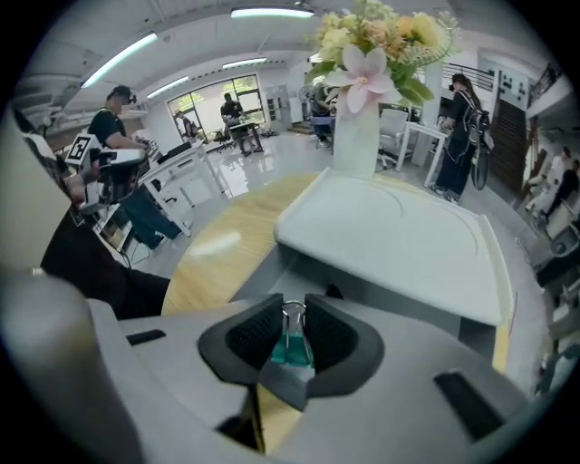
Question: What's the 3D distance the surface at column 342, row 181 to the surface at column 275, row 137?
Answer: ~196.3 inches.

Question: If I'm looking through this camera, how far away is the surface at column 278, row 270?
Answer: ~6.0 inches.

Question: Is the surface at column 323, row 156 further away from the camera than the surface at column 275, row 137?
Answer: No.

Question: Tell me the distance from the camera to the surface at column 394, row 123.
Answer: ~56.7 inches.

